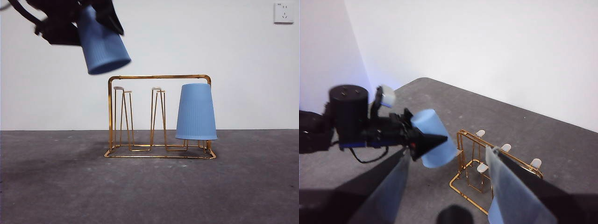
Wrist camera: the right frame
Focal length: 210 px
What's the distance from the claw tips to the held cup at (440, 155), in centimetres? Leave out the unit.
33.5

